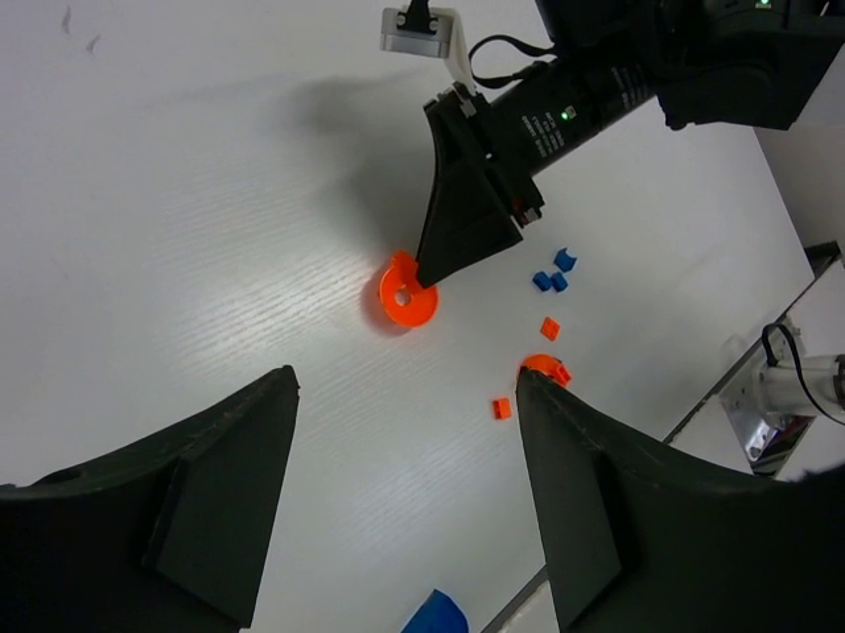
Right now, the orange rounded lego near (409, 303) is 22 centimetres from the gripper tips.
